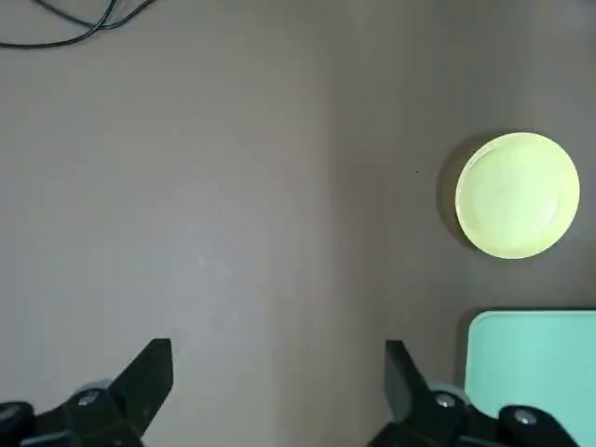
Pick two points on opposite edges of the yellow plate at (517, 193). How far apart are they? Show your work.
True size ≈ 18.8 cm
Edge pixels: (517, 132), (517, 259)
Apparent size = 259 − 132 = 127 px
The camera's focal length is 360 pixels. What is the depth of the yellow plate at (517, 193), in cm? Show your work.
Distance = focal length × true size ÷ apparent size = 360 × 18.8 ÷ 127 = 53.3 cm
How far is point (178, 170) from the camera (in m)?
0.532
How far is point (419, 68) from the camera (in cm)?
52.2
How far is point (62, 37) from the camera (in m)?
0.506
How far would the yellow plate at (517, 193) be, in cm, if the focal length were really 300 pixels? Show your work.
Distance = focal length × true size ÷ apparent size = 300 × 18.8 ÷ 127 = 44.4 cm
